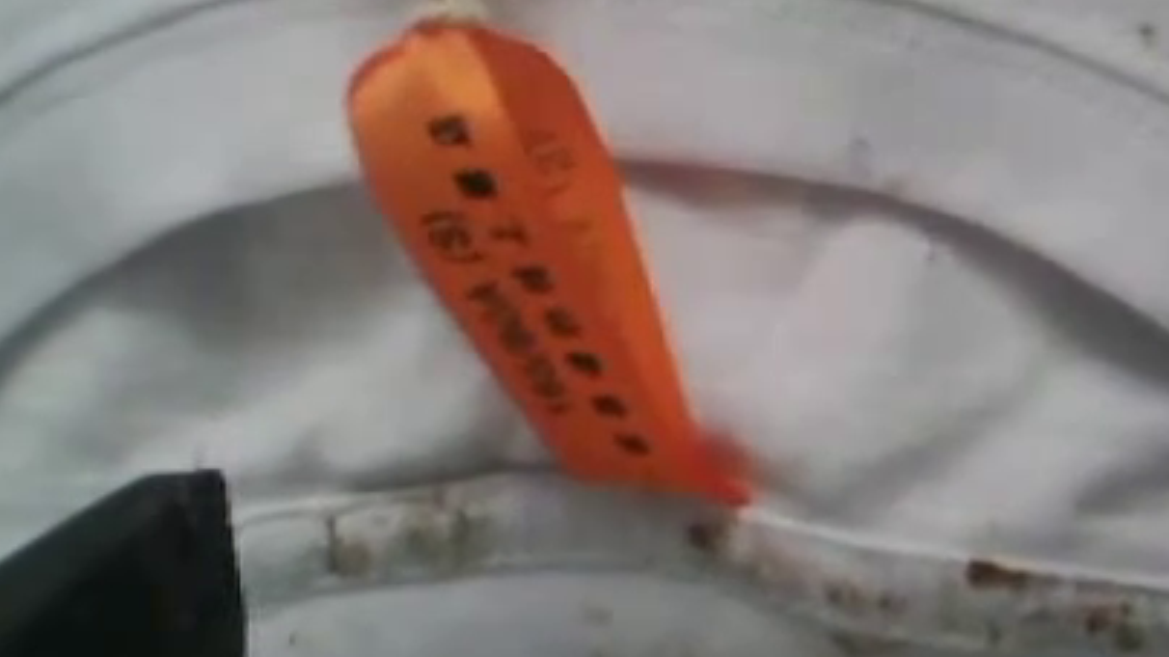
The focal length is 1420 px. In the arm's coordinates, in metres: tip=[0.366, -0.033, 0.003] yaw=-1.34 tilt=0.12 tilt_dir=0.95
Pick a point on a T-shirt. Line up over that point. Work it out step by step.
T-shirt: at (1129, 7)
Going straight down, the gripper lands at: (824, 484)
Error right in the image ≈ 0.026 m
Error up in the image ≈ 0.045 m
Image right, in the arm's axes = (cos(yaw), sin(yaw)) = (cos(-1.34), sin(-1.34)) = (0.229, -0.973)
Image up, in the arm's axes = (-sin(yaw), cos(yaw)) = (0.973, 0.229)
Move = error right * image right + error up * image up = 0.026 * (0.229, -0.973) + 0.045 * (0.973, 0.229) = (0.050, -0.015) m
New position = tip + move = (0.366, -0.033) + (0.050, -0.015) = (0.416, -0.048) m
Length of the move = sqrt(0.050^2 + (-0.015)^2) = 0.052 m
Lined up already (within 0.02 m)? 0.052 >= 0.02, so no
